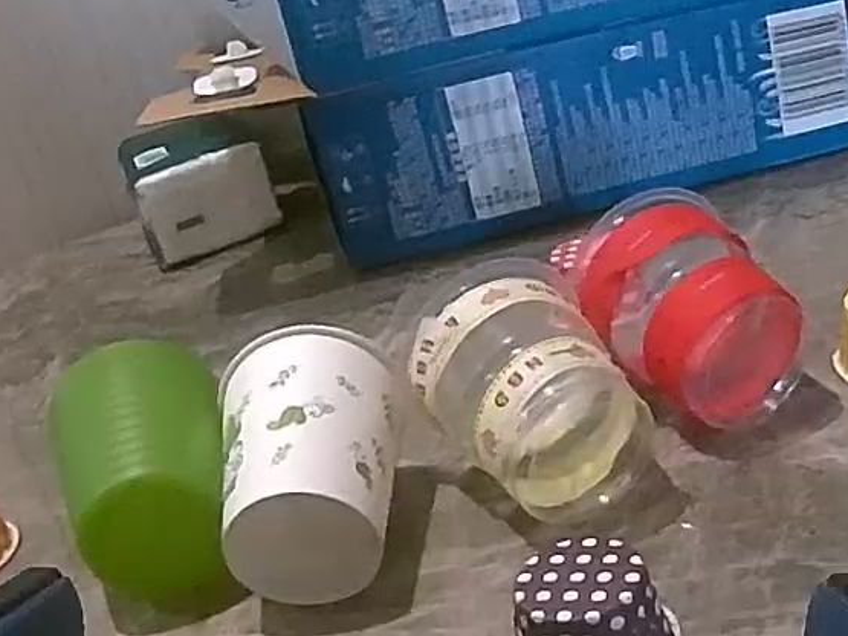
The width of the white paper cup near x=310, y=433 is 5.4 cm.
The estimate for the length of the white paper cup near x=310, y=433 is 9.7 cm.
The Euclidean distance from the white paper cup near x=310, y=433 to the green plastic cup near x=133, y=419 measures 7.2 cm.
